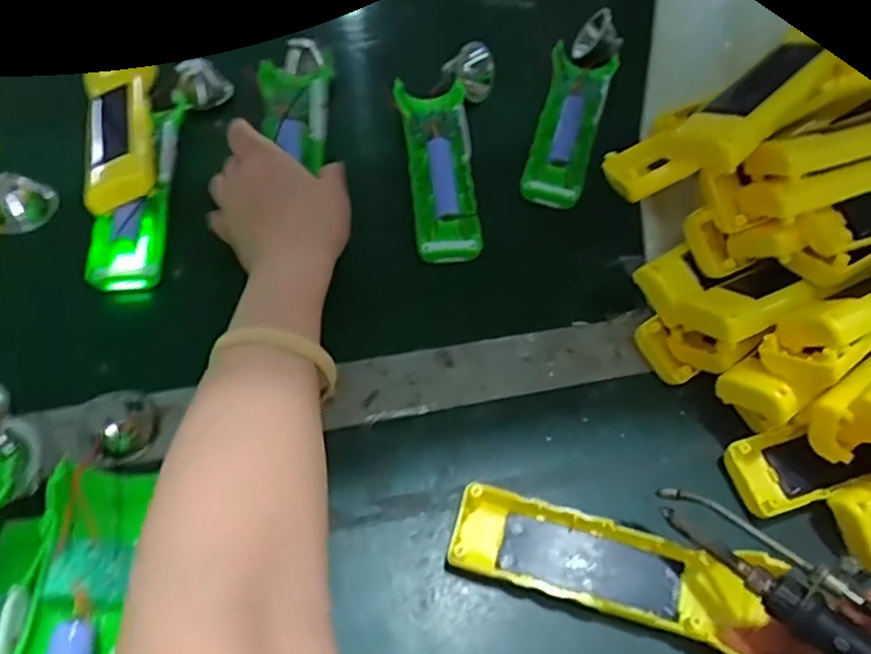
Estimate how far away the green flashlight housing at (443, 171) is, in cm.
48.7
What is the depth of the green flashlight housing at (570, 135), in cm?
52.2
